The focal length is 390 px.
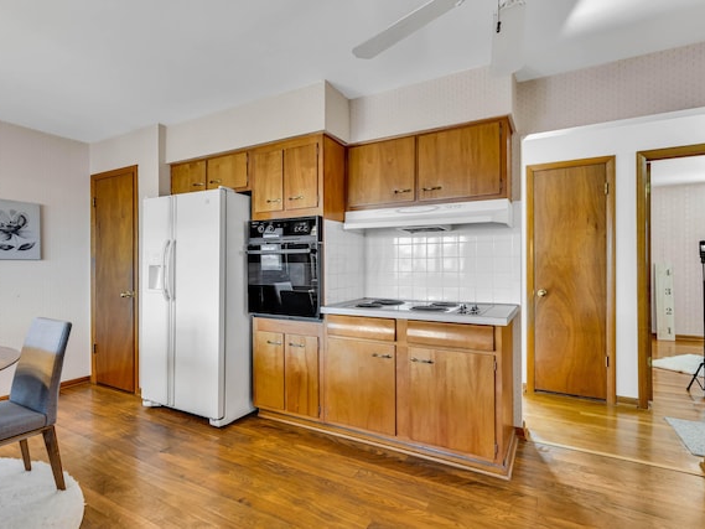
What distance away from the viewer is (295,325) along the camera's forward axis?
295 centimetres

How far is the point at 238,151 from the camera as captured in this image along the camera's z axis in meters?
3.26

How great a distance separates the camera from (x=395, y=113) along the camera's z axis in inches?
116

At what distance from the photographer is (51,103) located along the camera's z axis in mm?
3075

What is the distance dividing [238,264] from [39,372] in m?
1.44

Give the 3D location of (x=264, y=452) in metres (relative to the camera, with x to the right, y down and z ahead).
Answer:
(-0.58, 1.23, 2.54)

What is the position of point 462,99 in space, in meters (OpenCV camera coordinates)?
(0.75, -1.13, 2.71)

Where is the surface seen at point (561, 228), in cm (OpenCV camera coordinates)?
(191, -33, 365)

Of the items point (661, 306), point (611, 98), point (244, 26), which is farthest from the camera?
point (661, 306)

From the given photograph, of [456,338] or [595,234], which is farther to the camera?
[595,234]

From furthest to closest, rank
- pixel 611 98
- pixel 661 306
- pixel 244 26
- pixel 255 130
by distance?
pixel 661 306 → pixel 255 130 → pixel 611 98 → pixel 244 26

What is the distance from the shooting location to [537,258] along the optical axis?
3753 millimetres

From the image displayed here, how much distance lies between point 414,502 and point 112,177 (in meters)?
3.95

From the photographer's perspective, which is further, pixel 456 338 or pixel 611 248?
pixel 611 248

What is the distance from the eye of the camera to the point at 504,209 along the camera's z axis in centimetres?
261

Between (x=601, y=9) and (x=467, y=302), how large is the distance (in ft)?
6.16

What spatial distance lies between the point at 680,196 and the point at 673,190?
0.46 feet

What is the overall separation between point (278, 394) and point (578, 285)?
9.19 feet

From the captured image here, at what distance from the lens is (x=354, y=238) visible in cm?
327

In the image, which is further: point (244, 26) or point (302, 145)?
point (302, 145)

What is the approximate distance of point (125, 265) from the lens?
12.3 feet

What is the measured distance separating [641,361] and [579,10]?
111 inches

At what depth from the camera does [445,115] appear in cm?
277
